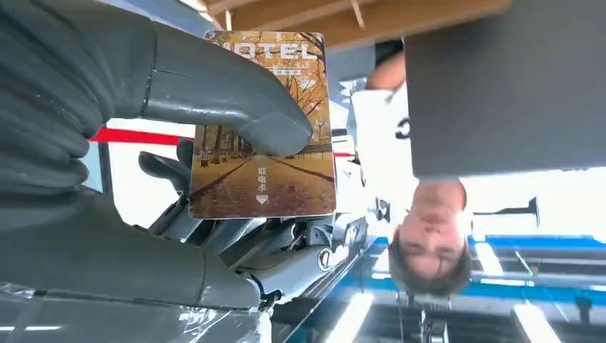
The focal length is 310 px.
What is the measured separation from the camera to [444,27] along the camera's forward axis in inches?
9.14

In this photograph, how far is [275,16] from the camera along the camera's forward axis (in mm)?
211
